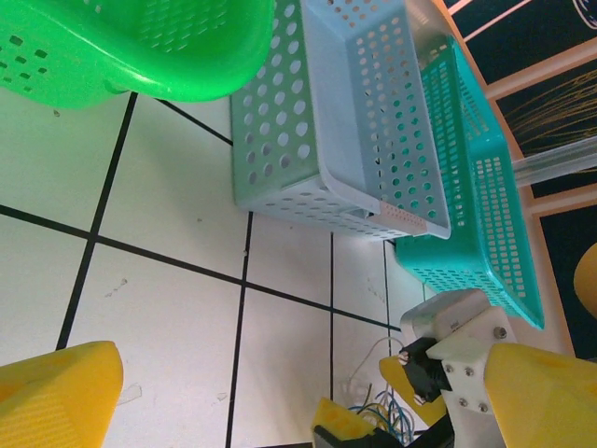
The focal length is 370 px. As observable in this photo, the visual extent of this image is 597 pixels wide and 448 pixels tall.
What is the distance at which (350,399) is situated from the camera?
306mm

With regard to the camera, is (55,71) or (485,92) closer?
(55,71)

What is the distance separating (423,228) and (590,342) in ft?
1.842

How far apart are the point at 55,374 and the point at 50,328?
106 mm

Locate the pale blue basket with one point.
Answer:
[326, 140]

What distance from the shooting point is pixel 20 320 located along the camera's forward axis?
0.152 m

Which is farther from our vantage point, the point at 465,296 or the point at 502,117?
the point at 502,117

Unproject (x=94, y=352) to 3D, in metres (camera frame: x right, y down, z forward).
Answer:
(-0.046, 0.029, 0.084)

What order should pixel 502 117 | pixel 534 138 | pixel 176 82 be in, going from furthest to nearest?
pixel 534 138, pixel 502 117, pixel 176 82

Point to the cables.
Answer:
(384, 417)

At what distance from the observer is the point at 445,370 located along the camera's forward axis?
15.9 centimetres

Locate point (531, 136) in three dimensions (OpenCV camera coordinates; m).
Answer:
(0.452, -0.172, 0.704)

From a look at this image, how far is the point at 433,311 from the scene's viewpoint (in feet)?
0.554

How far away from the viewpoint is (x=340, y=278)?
33.7 centimetres

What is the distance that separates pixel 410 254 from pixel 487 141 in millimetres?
349

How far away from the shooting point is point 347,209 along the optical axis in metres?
0.262

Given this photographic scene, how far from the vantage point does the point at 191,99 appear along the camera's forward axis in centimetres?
13.2

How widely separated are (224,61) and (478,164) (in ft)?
2.007

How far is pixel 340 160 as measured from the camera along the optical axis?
384 mm
